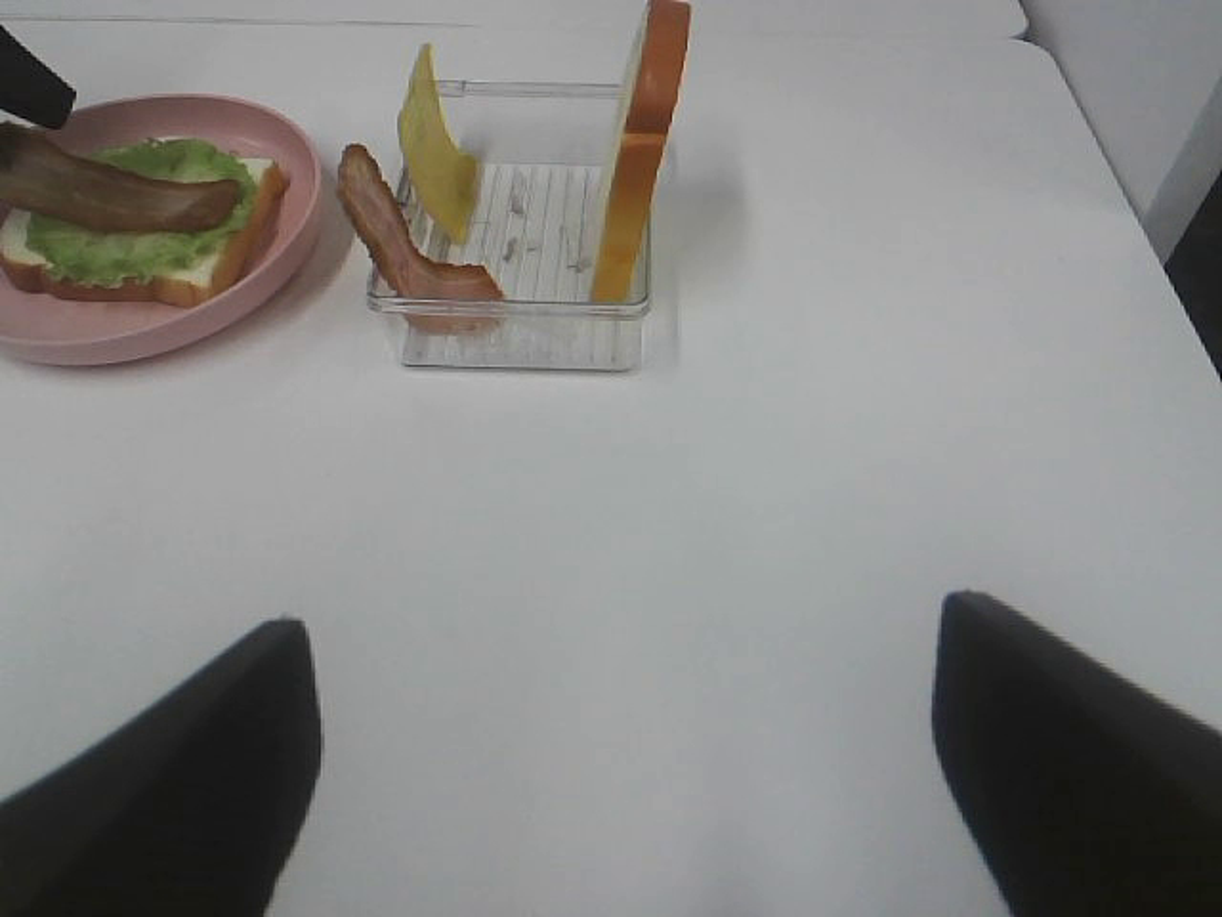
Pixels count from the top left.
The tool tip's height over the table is 23.7cm.
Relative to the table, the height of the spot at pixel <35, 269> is 1.9cm.
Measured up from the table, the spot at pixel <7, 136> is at 6.5cm.
